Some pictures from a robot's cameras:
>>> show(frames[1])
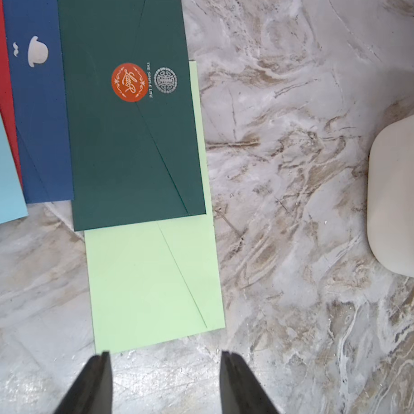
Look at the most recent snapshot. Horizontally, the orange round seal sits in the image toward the left.
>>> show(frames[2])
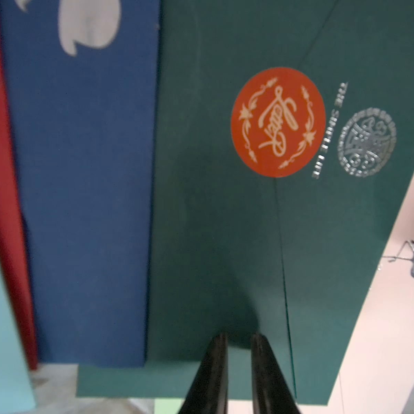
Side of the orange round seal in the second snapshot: right.
